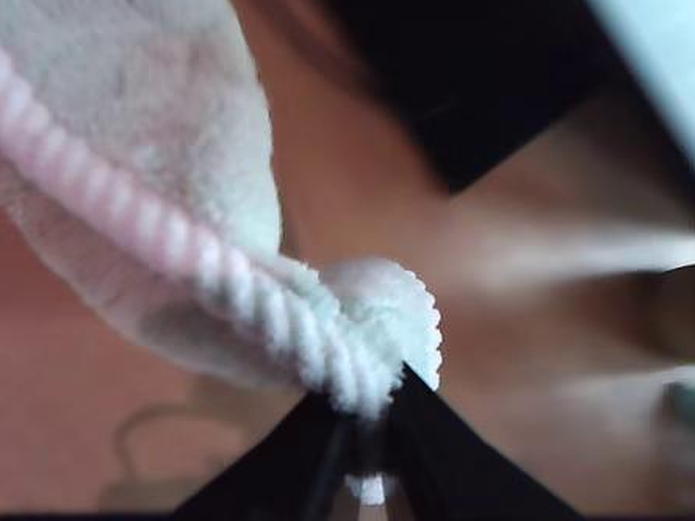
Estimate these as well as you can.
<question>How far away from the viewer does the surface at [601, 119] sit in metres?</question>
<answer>0.474 m from the camera.</answer>
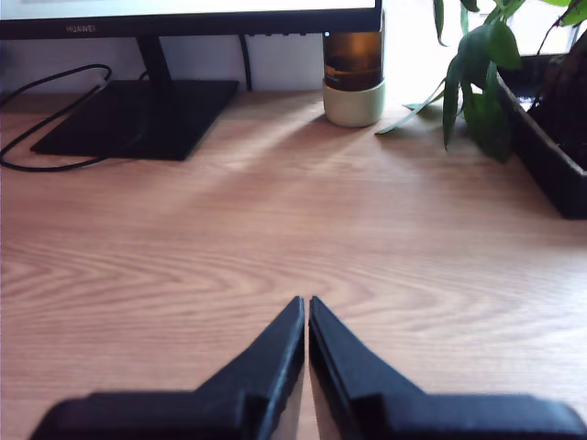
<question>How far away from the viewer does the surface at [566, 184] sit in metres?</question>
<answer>0.289 m from the camera.</answer>
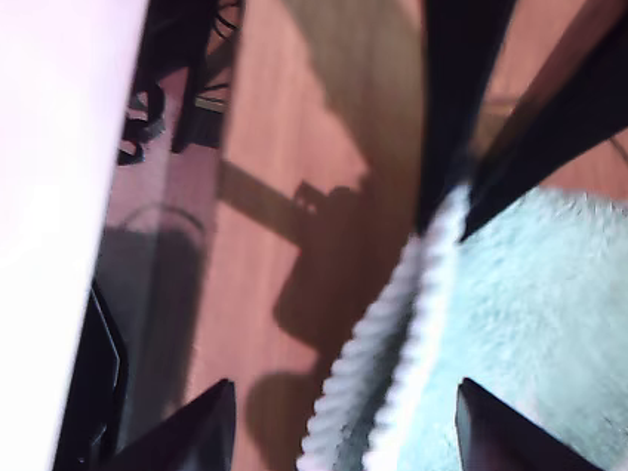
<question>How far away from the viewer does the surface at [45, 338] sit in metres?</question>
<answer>0.196 m from the camera.</answer>
